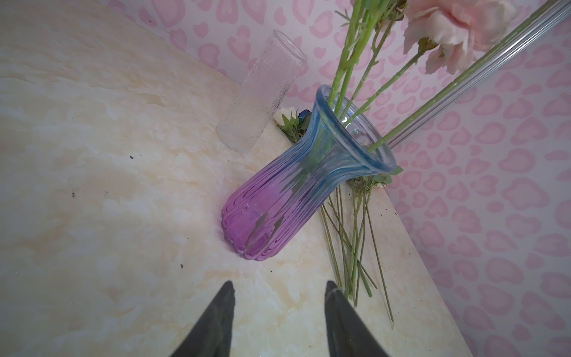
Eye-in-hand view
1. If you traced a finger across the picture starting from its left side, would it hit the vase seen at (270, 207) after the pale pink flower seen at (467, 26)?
no
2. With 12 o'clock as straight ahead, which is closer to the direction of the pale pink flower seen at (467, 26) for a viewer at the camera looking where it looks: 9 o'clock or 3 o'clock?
3 o'clock
